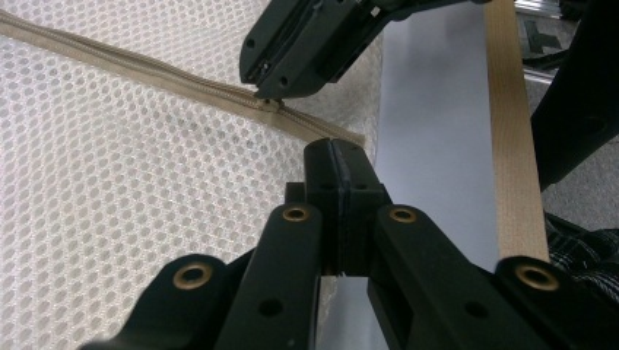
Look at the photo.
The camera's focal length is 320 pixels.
Need depth of the surface at (54, 88) from the camera. Answer in a sentence.
From the look of it, the surface at (54, 88) is 11.3 centimeters from the camera.
distance camera the surface at (83, 130)
Answer in a sentence.
From the viewpoint of this photo, the surface at (83, 130) is 10.7 centimeters away.
The surface at (83, 130) and the surface at (354, 279): distance? Answer in a sentence.
Measured in 3D, the distance from the surface at (83, 130) to the surface at (354, 279) is 10.2 centimeters.
